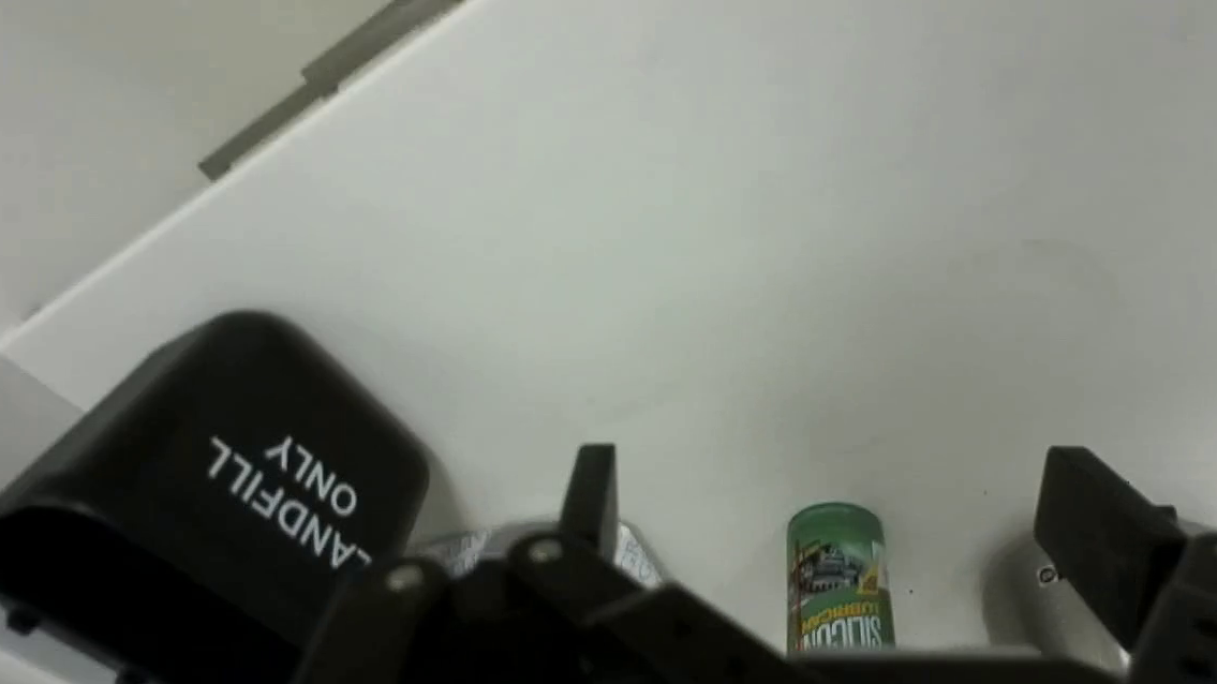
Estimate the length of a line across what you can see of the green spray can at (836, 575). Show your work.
Real size ≈ 6.2 cm
Edges: (788, 578), (885, 573)
Size in the image = sqrt((885 - 788)^2 + (578 - 573)^2) = 97 px
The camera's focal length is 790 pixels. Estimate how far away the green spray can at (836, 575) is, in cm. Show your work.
Depth = focal length * real size / size in the image = 790 * 6.2 / 97 = 50.5 cm
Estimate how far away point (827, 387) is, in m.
0.460
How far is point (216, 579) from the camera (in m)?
0.364
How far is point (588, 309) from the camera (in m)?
0.436
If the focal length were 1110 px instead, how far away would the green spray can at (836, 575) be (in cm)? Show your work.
Depth = focal length * real size / size in the image = 1110 * 6.2 / 97 = 70.9 cm
